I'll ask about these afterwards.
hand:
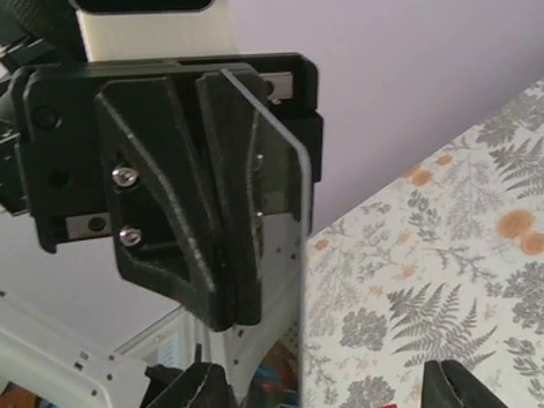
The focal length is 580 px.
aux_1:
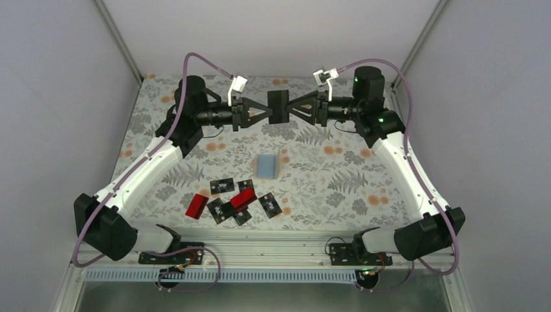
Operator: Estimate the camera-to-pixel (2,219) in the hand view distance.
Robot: 78.4 centimetres, roughly.
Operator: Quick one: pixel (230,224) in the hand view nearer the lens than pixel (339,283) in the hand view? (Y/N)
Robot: Y.
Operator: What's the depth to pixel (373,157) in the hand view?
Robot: The depth is 82.5 centimetres.
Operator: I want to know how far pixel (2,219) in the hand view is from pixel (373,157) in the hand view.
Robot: Roughly 50.5 centimetres.
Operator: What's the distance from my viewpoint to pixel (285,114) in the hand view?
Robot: I'd say 21.5 centimetres.
